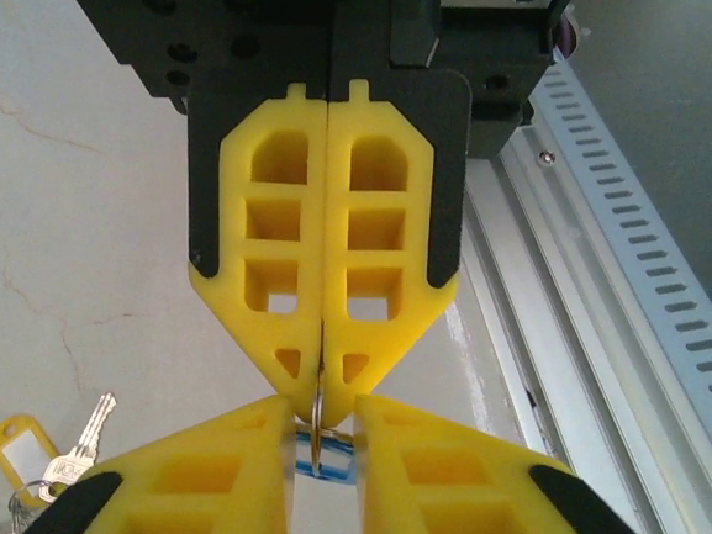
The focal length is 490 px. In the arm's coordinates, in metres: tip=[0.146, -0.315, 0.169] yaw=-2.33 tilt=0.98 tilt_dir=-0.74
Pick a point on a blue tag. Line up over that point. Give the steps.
Blue tag: pixel (336, 456)
Going straight down, the gripper lands at: (325, 420)
Gap right in the image ≈ 0.002 m
Gap up in the image ≈ -0.006 m
Image right, in the arm's axes = (cos(yaw), sin(yaw)) = (cos(-2.33), sin(-2.33)) = (-0.688, -0.725)
Image up, in the arm's axes = (-sin(yaw), cos(yaw)) = (0.725, -0.688)
Move = gap right × image right + gap up × image up = 0.002 × (-0.688, -0.725) + (-0.006) × (0.725, -0.688) = (-0.006, 0.003) m
Target = tip + move = (0.146, -0.315) + (-0.006, 0.003) = (0.140, -0.312) m
Distance to move = √((-0.006)² + 0.003²) = 0.007 m
Lined up before moving (within 0.02 m)? 0.007 < 0.02, so yes
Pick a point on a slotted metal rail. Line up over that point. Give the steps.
Slotted metal rail: pixel (626, 265)
Going straight down, the gripper lands at: (325, 420)
Gap right in the image ≈ 0.171 m
Gap up in the image ≈ 0.112 m
Image right, in the arm's axes = (cos(yaw), sin(yaw)) = (cos(-2.33), sin(-2.33)) = (-0.688, -0.725)
Image up, in the arm's axes = (-sin(yaw), cos(yaw)) = (0.725, -0.688)
Move = gap right × image right + gap up × image up = 0.171 × (-0.688, -0.725) + 0.112 × (0.725, -0.688) = (-0.036, -0.201) m
Target = tip + move = (0.146, -0.315) + (-0.036, -0.201) = (0.110, -0.516) m
Distance to move = √((-0.036)² + (-0.201)²) = 0.204 m
Lined up before moving (within 0.02 m)? 0.204 ≥ 0.02, so no
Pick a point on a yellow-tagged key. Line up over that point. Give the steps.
Yellow-tagged key: pixel (21, 450)
Going straight down, the gripper lands at: (325, 420)
Gap right in the image ≈ -0.152 m
Gap up in the image ≈ 0.014 m (measured parallel to the ground, though from here the point appears below the landing spot)
Image right, in the arm's axes = (cos(yaw), sin(yaw)) = (cos(-2.33), sin(-2.33)) = (-0.688, -0.725)
Image up, in the arm's axes = (-sin(yaw), cos(yaw)) = (0.725, -0.688)
Move = gap right × image right + gap up × image up = -0.152 × (-0.688, -0.725) + 0.014 × (0.725, -0.688) = (0.115, 0.101) m
Target = tip + move = (0.146, -0.315) + (0.115, 0.101) = (0.261, -0.214) m
Distance to move = √(0.115² + 0.101²) = 0.153 m
Lined up before moving (within 0.02 m)? 0.153 ≥ 0.02, so no
